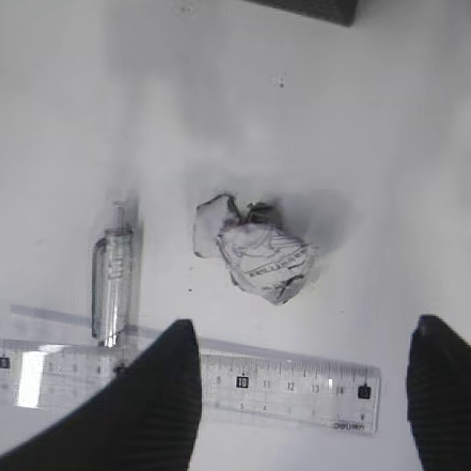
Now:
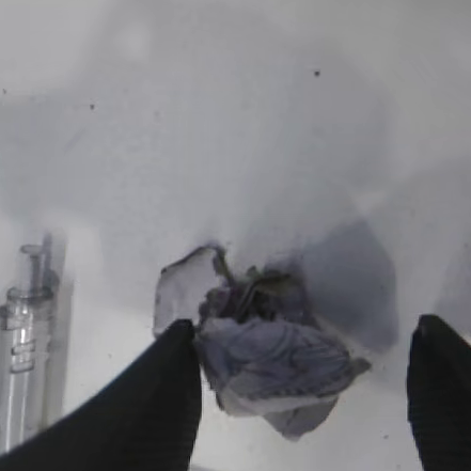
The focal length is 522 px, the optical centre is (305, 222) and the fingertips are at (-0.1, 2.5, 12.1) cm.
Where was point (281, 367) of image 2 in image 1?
[265, 250]
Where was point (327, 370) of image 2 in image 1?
[291, 249]
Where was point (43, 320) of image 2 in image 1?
[126, 247]
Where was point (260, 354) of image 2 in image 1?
[252, 242]
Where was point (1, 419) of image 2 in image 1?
[102, 311]
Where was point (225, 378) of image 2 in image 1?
[235, 262]
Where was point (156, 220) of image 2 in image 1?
[192, 179]
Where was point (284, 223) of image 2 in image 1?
[268, 177]
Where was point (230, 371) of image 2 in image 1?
[236, 255]
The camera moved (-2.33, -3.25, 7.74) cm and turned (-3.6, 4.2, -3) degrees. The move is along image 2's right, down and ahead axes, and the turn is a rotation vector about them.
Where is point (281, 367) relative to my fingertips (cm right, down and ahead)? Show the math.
Same point in image 1: (265, 250)
Lens distortion: small
With the camera's turn undone = (265, 250) rotated by (3.6, -4.2, 3) degrees = (226, 214)
Shift in y = 214 - 367 = -153 px
Pixels from centre = 214 - 222 = -8 px
Depth = (focal length · move down - pixels from centre · move ahead) / shift = (522 · (-3.25) - (-8) · 7.74) / (-153) = (-1696.5 - (-61.92)) / (-153) = -1634.58 / (-153) = 10.7 cm
Right of the camera = (x - centre x) · depth / focal length = (281 - 305) · 10.7 / 522 = -0.5 cm
Down from the camera = (y - centre y) · depth / focal length = (367 - 222) · 10.7 / 522 = 3.0 cm
Offset = (right, down, depth) - fingertips = (-0.5, 3.0, 10.7) - (-0.1, 2.5, 12.1) = (-0.4, 0.5, -1.4) cm
Would closing now pinch that exact spot? yes
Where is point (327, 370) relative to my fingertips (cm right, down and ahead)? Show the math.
Same point in image 1: (291, 249)
Lens distortion: small
With the camera's turn undone = (291, 249) rotated by (3.6, -4.2, 3) degrees = (252, 214)
Shift in y = 214 - 370 = -156 px
Pixels from centre = 214 - 222 = -8 px
Depth = (focal length · move down - pixels from centre · move ahead) / shift = (522 · (-3.25) - (-8) · 7.74) / (-156) = (-1696.5 - (-61.92)) / (-156) = -1634.58 / (-156) = 10.5 cm
Right of the camera = (x - centre x) · depth / focal length = (327 - 305) · 10.5 / 522 = 0.4 cm
Down from the camera = (y - centre y) · depth / focal length = (370 - 222) · 10.5 / 522 = 3.0 cm
Offset = (right, down, depth) - fingertips = (0.4, 3.0, 10.5) - (-0.1, 2.5, 12.1) = (0.5, 0.5, -1.6) cm
Would closing now pinch that exact spot? yes
